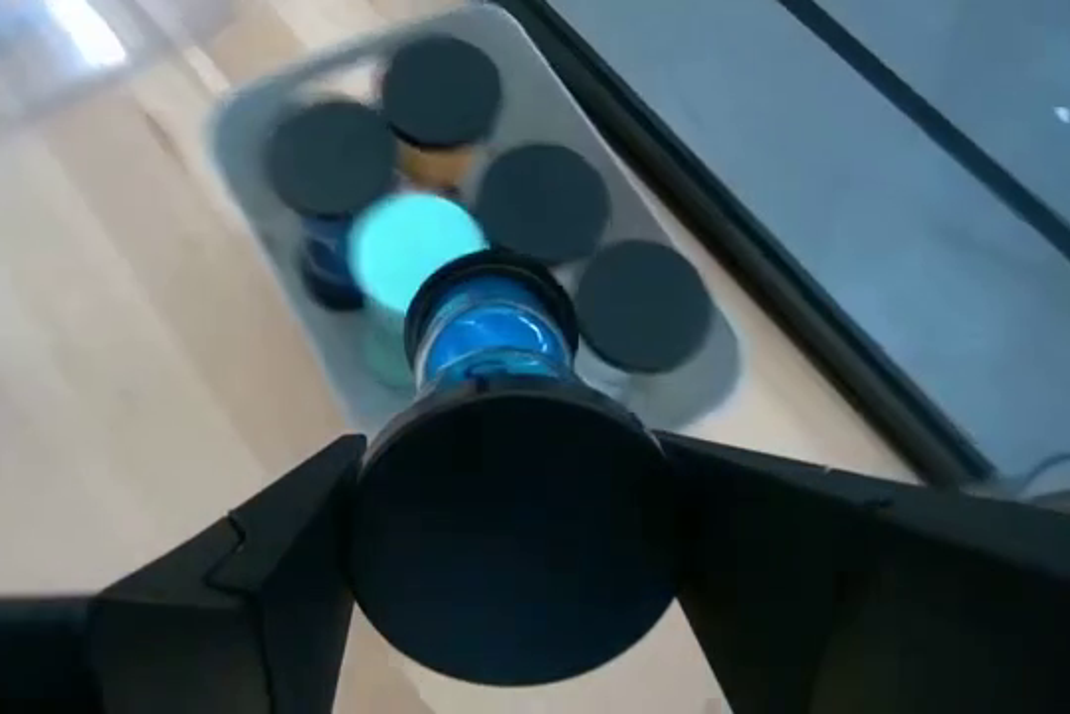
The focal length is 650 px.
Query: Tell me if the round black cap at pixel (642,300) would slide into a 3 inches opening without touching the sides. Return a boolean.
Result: true
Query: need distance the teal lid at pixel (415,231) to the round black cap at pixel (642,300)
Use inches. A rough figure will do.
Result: 3 inches or so.
